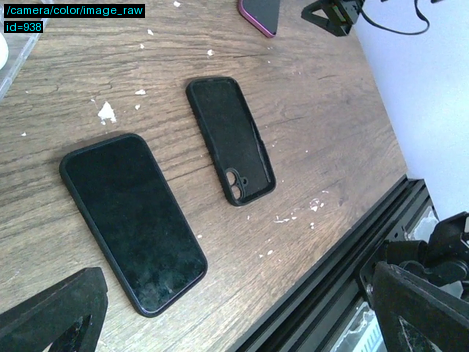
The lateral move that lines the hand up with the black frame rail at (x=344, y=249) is 16.6cm to the right.
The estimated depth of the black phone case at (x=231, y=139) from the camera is 33.8cm.
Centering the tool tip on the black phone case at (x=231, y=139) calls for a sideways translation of 0.8cm to the left.
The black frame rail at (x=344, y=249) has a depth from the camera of 44.3cm.
